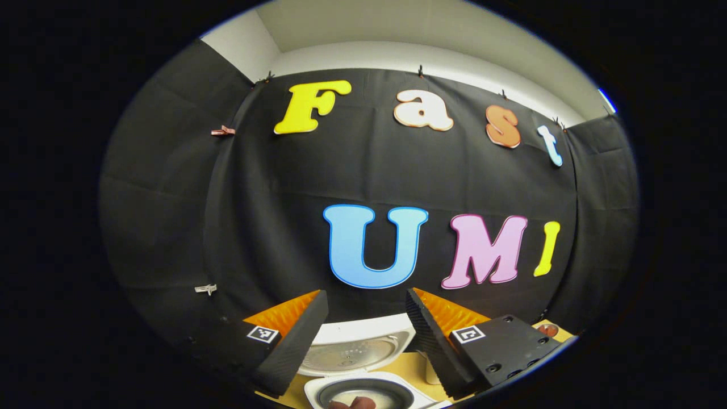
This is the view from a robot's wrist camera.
40 inches — is the spot at (x=325, y=245) closer than that to the camera? Return JSON. Answer: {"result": true}
What's the distance between the spot at (x=277, y=83) and the spot at (x=439, y=237) (inches)? No need to be exact. Return JSON. Answer: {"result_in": 42}
The spot at (x=381, y=289) — depth (inches)? No need to be exact. Return JSON. Answer: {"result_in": 21}
What is the Euclidean distance between the spot at (x=249, y=266) and the spot at (x=381, y=289) (inches)? No need to be exact. Return JSON. Answer: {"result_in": 19}
between the spot at (x=439, y=237) and the spot at (x=277, y=83) which is further from camera
Return JSON. Answer: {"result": "spot at (x=277, y=83)"}
how far away is the spot at (x=341, y=191) from the camera in this shot
I need it in inches. No need to be exact. Return JSON. Answer: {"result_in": 22}
